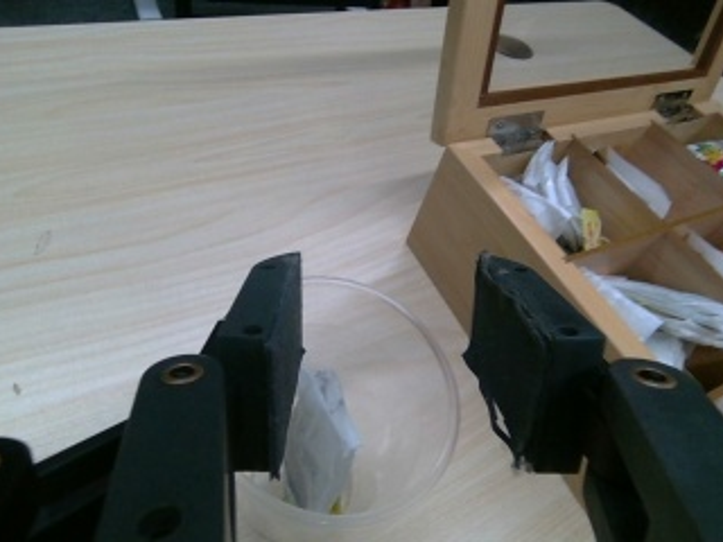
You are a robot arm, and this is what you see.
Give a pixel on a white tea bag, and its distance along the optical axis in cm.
(321,441), 15.5 centimetres
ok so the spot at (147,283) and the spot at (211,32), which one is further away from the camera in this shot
The spot at (211,32)
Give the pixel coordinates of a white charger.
Not in frame
